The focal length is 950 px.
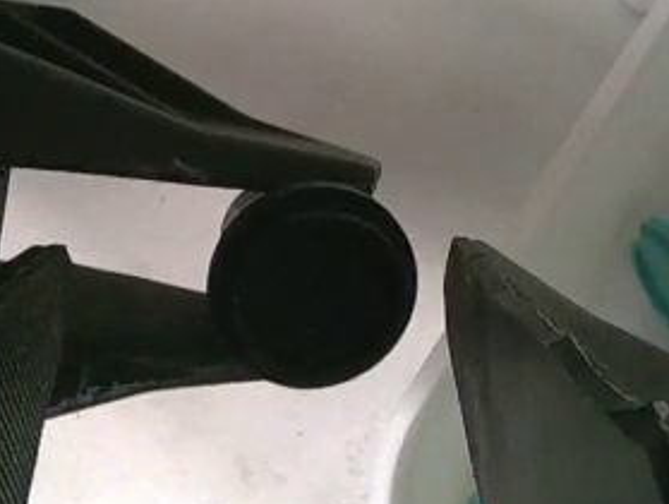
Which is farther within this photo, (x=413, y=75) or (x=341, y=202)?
(x=413, y=75)

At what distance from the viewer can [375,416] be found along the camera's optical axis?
31.2 cm

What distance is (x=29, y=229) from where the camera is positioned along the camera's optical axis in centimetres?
39.6

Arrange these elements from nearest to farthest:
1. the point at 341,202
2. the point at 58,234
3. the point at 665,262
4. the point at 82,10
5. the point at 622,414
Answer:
the point at 622,414 < the point at 341,202 < the point at 665,262 < the point at 58,234 < the point at 82,10

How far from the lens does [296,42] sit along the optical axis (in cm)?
37.6

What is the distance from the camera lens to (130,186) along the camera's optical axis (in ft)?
1.256

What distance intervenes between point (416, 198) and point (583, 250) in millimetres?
74

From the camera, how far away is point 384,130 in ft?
1.138

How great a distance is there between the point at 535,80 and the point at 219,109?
174 millimetres

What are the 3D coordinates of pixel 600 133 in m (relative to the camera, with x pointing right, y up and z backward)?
(0.069, 0.031, -0.250)

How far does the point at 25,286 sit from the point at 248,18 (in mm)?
281

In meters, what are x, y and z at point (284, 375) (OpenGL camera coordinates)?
(-0.009, -0.022, -0.170)

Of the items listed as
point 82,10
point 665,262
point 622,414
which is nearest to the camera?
point 622,414

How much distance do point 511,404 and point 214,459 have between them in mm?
224

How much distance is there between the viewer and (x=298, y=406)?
322 mm

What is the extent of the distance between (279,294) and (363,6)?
231 mm

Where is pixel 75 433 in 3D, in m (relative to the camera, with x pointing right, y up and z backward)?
(-0.097, -0.067, -0.352)

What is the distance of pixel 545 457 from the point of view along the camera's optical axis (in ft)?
0.348

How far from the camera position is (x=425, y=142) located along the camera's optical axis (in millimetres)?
338

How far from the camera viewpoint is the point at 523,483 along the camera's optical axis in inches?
4.50

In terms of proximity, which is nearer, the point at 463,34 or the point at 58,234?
the point at 463,34

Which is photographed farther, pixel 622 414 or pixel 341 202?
pixel 341 202

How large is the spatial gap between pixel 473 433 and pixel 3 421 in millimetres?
66
